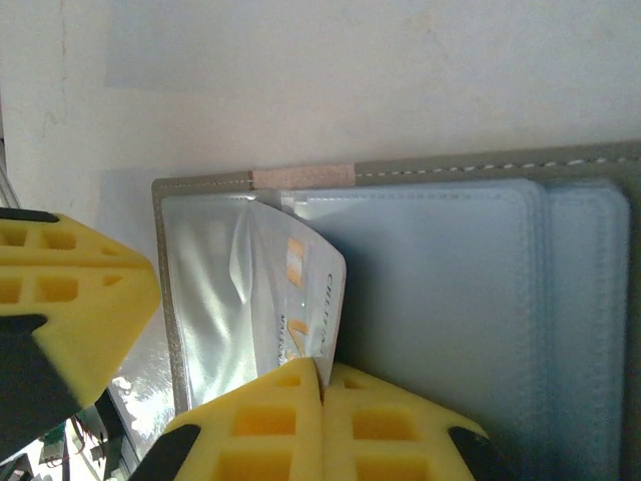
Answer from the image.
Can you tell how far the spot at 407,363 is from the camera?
8.1 cm
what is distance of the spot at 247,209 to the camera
11.5 cm
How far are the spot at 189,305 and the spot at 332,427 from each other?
10.8 cm
